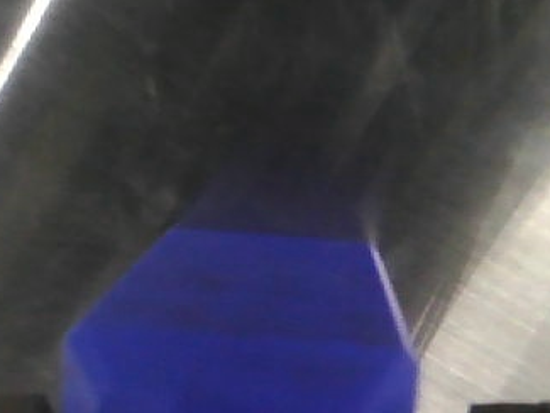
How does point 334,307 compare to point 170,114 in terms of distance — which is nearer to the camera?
point 334,307

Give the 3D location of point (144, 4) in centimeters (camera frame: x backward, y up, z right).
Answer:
(-15.6, 3.7, -2.4)

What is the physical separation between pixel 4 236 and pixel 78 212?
16 mm

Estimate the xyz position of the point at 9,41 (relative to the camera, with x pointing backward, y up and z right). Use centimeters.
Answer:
(-15.8, 3.1, -4.9)

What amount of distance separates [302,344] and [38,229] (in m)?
0.08

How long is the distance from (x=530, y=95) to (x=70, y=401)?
0.337ft

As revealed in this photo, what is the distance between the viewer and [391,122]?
0.16 metres

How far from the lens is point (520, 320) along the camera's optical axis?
0.547ft

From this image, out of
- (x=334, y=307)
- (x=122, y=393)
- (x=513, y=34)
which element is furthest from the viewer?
(x=513, y=34)

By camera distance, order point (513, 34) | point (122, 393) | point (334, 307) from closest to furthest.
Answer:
point (122, 393), point (334, 307), point (513, 34)

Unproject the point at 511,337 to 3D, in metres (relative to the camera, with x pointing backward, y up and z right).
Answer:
(-0.167, -0.026, 0.046)

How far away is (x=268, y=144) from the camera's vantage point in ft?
0.52

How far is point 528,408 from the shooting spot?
0.10m

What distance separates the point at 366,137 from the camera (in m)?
0.16

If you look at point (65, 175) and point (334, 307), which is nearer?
point (334, 307)

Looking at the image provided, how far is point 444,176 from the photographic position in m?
0.16

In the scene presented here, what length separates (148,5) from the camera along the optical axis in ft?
0.51

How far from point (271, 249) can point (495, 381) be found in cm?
5.3

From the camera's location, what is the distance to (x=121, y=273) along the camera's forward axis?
0.540 ft

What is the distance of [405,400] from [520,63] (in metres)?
0.08

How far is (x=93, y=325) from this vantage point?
0.10 meters

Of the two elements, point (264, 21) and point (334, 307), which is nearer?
point (334, 307)

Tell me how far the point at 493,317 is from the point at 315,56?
6.1 cm
